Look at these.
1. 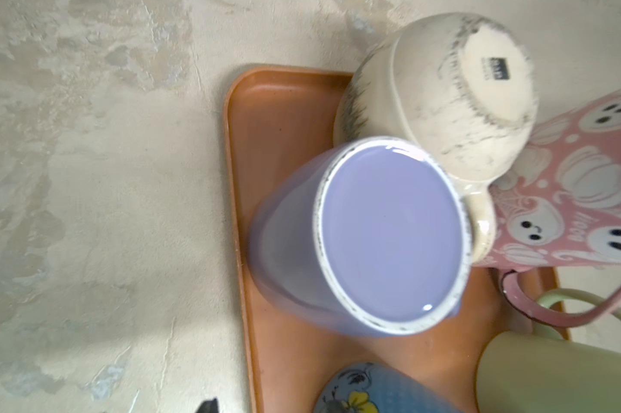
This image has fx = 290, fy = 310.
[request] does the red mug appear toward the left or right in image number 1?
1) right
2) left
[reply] 1
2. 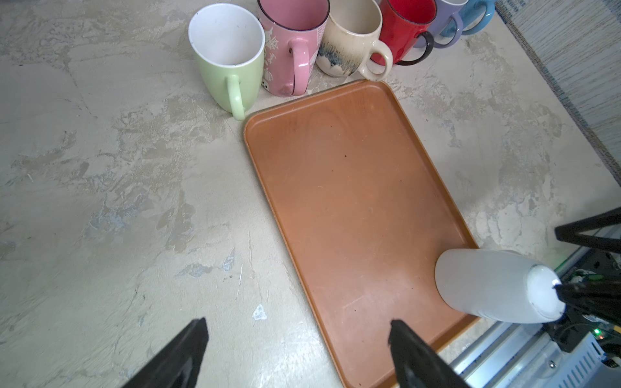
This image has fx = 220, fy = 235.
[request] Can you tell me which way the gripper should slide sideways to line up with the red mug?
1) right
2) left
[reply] 1
